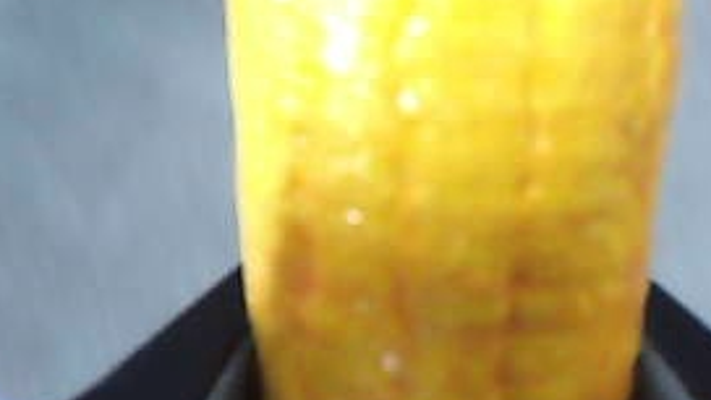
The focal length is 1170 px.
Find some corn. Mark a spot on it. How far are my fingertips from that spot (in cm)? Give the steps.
Where the fingertips would meet: at (461, 336), depth ≈ 12.3 cm
Corn: at (450, 189), depth ≈ 9.0 cm
Ahead = object depth − fingertip depth = 9.0 − 12.3 = -3.3 cm
Right of the fingertips ≈ -0.1 cm
Down from the fingertips ≈ -1.9 cm
Distance = √(ahead² + right² + down²) = √((-3.3)² + (-0.1)² + (-1.9)²) = 3.8 cm
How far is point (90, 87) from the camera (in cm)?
35.8
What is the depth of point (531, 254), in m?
0.093
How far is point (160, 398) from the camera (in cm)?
9.3
